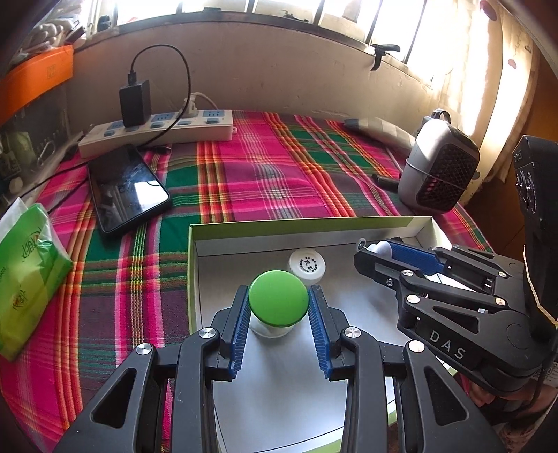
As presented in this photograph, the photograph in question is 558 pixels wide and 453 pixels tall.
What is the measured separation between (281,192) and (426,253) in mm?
152

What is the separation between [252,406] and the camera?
0.096 meters

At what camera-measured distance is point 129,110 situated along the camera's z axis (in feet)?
0.688

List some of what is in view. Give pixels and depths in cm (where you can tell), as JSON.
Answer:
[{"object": "green tissue pack", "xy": [24, 278]}, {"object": "charger", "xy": [135, 104], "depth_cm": 20.8}, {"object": "green lid", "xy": [278, 299], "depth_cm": 11.0}, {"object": "black phone", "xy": [126, 186], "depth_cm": 17.6}]

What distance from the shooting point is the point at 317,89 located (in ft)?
1.300

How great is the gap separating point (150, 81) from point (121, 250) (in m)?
0.366

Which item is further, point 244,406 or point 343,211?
point 343,211

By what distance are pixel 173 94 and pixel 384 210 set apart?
0.433 m

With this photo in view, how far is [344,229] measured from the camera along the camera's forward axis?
17.4 centimetres

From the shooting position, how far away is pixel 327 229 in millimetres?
167

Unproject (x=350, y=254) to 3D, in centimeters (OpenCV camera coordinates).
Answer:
(6.4, 1.6, 18.3)

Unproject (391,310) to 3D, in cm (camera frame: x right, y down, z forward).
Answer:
(9.5, 6.2, 15.4)

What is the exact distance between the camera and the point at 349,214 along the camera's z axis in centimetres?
22.3

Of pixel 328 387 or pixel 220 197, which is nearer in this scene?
pixel 328 387

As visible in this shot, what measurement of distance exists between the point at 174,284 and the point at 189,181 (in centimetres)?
11.8

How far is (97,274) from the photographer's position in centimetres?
12.4

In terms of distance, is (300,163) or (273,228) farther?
(300,163)

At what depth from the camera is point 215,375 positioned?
0.065 m
